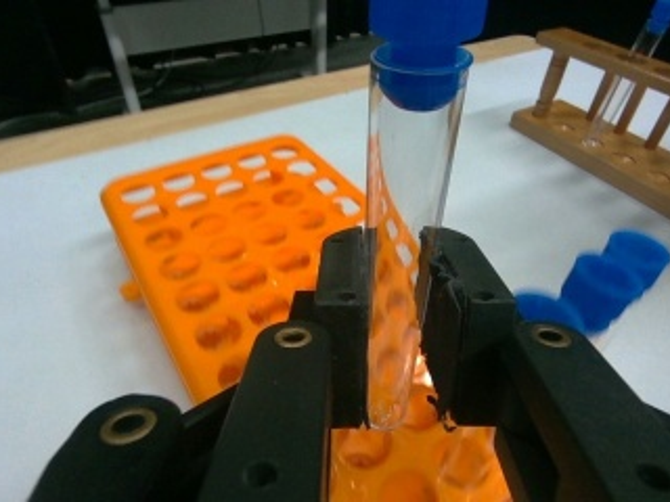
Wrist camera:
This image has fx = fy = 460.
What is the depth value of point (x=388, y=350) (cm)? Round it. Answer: 9
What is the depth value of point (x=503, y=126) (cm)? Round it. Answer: 43
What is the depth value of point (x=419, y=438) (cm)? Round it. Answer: 15
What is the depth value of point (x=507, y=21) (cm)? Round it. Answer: 131
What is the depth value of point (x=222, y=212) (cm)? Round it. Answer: 24
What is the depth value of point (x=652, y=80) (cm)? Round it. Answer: 31
